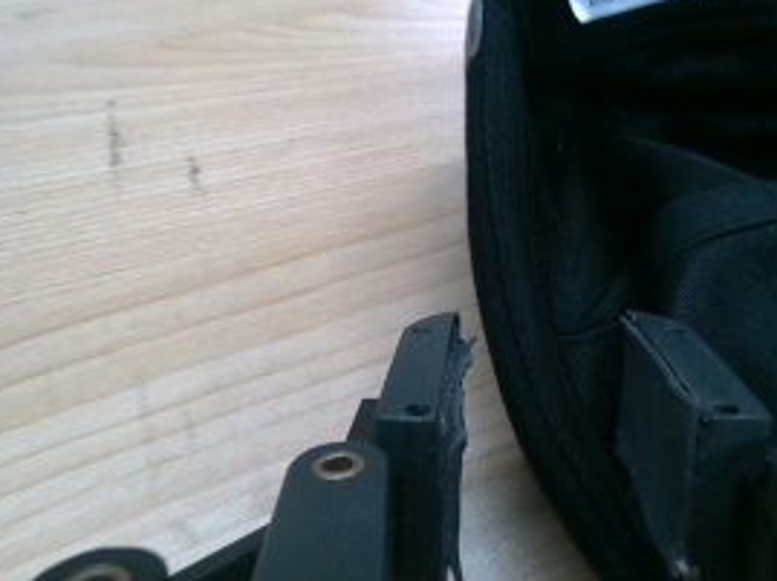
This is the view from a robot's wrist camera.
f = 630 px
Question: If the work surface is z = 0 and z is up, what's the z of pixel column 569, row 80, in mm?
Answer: About 30 millimeters

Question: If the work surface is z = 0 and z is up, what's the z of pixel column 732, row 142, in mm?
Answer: About 15 millimeters

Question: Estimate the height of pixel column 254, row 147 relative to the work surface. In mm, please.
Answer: About 0 millimeters

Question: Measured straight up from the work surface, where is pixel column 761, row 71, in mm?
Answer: About 32 millimeters

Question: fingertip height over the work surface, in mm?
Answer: About 34 millimeters

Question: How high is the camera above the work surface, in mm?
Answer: About 134 millimeters

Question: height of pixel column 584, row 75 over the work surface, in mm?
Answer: About 31 millimeters

